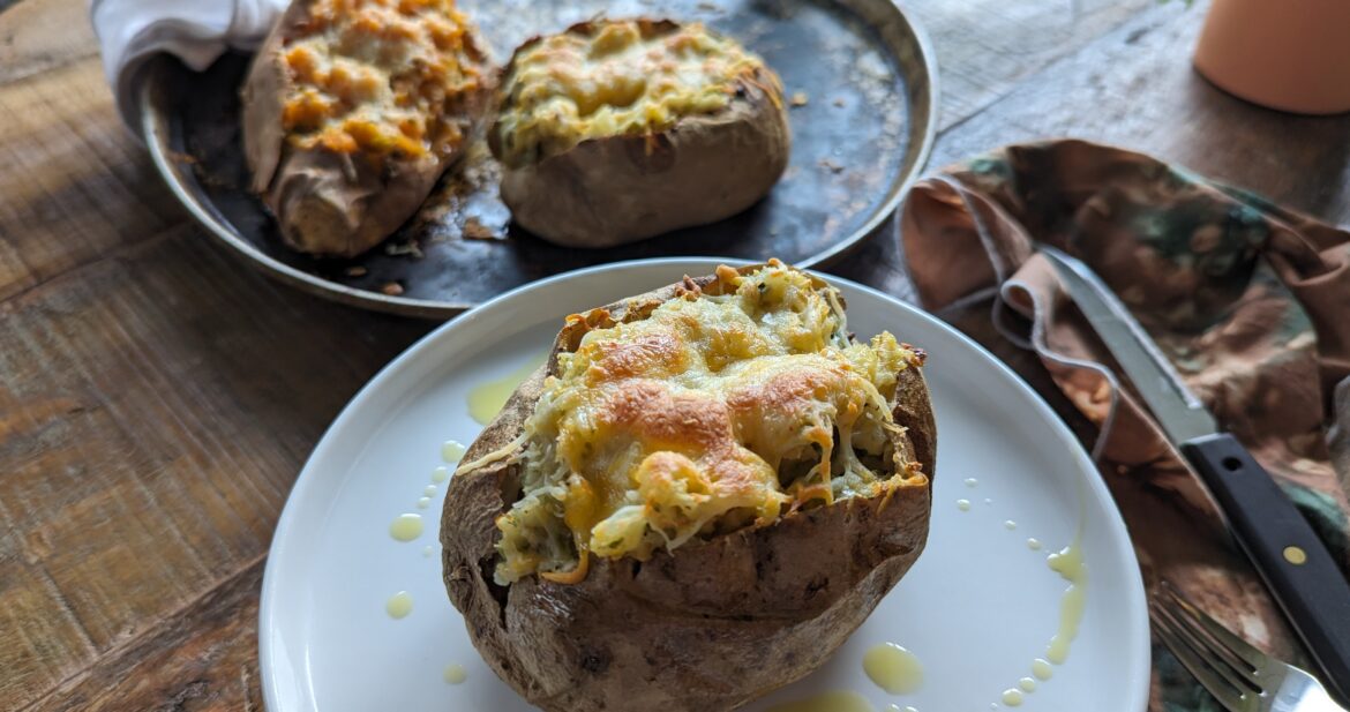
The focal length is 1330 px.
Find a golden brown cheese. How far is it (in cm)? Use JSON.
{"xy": [704, 426], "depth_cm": 30.4}
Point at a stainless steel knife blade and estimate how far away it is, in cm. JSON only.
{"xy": [1134, 351], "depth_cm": 40.6}
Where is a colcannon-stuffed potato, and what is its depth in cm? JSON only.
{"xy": [635, 129], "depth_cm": 44.3}
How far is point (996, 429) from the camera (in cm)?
38.0
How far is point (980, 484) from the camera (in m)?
0.370
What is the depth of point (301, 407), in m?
0.409
